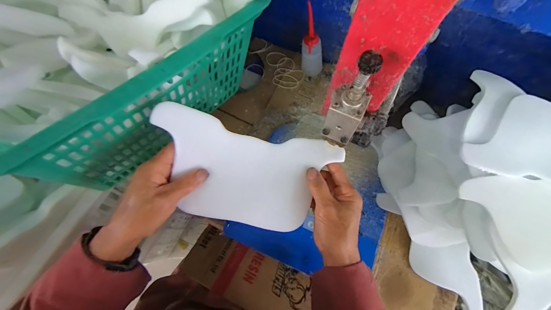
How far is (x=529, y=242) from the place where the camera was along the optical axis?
34.9 cm

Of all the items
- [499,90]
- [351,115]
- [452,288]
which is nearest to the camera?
[351,115]

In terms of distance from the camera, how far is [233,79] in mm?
478

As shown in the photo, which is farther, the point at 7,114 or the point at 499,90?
the point at 499,90

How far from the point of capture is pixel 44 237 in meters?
0.402

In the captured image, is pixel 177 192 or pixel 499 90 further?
pixel 499 90

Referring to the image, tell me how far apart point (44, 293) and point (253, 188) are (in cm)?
25.7

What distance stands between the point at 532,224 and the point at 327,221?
294 millimetres

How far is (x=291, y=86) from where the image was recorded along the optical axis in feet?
2.072

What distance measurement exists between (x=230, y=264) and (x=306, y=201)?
306mm

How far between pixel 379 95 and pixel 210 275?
0.501 meters

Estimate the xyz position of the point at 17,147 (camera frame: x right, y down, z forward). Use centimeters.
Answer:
(-22.6, -0.6, 21.8)

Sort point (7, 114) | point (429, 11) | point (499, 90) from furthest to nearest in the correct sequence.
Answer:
point (499, 90), point (7, 114), point (429, 11)

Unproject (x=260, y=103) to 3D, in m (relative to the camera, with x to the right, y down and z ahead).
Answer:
(-0.037, -0.126, 0.616)

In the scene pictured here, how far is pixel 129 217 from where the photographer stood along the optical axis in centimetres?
28.5

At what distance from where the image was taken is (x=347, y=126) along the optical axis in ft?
0.893

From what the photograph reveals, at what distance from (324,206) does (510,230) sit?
0.271 m

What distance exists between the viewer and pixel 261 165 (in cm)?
34.7

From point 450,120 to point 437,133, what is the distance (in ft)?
0.094

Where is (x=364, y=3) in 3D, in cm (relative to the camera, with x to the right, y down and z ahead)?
(6.5, -11.1, 18.2)

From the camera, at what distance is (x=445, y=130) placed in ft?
1.405

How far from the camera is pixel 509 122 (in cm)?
35.9
